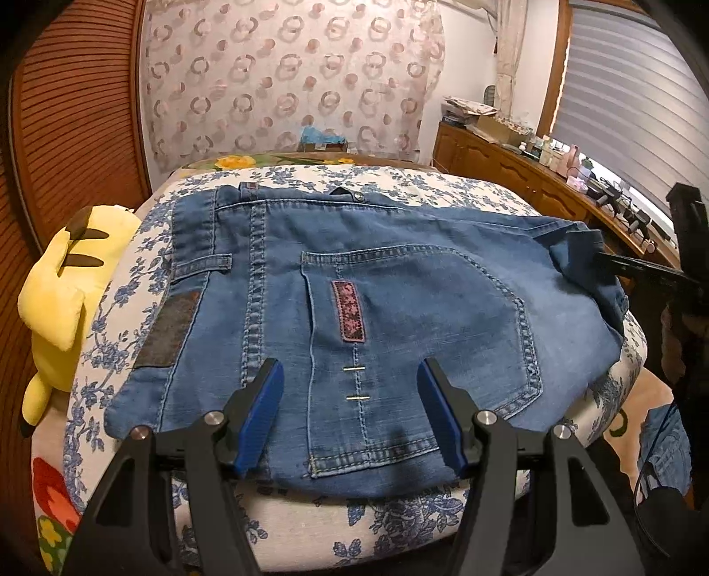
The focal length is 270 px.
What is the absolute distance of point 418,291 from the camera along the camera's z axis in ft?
0.61

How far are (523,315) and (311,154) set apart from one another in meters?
1.40

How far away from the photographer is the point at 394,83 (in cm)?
159.0

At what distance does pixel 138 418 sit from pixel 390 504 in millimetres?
141

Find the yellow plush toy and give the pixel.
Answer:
(67, 292)

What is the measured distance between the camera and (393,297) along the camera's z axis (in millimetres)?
184

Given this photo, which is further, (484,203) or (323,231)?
(484,203)

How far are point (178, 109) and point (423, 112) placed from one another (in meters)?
1.92

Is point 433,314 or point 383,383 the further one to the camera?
point 433,314

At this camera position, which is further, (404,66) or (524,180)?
(404,66)

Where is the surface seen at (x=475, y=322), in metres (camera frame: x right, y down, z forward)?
(0.083, 0.019, 0.171)

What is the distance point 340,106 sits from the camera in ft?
5.52

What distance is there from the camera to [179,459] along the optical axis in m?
0.06

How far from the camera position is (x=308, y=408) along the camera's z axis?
5.07 inches

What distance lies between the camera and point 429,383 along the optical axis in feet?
0.32

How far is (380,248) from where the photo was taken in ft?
0.69

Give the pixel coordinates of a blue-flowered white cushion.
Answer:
(399, 522)

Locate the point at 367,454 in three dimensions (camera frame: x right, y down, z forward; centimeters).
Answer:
(0.7, 7.7, 11.5)

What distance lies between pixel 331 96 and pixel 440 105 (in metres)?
0.93
